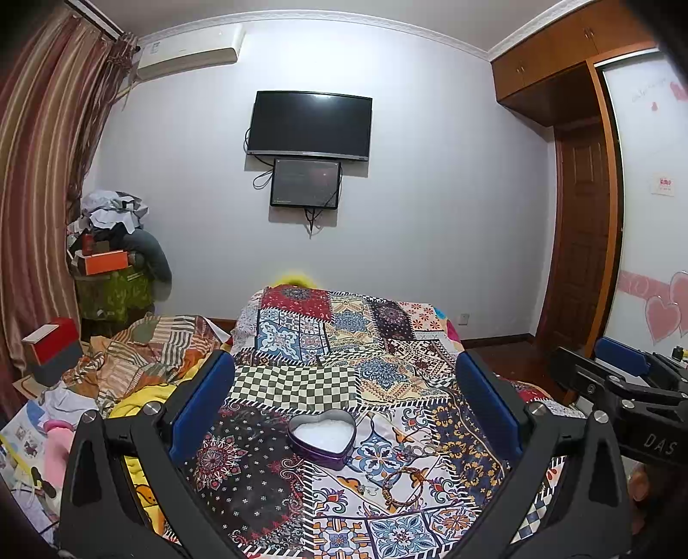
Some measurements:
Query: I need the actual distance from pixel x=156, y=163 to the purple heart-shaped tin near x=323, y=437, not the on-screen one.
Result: 1.871 m.
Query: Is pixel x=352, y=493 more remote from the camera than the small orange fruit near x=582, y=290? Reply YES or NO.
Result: Small orange fruit not found.
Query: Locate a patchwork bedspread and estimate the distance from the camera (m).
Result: x=328, y=344, 0.750 m
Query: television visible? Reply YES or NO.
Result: YES.
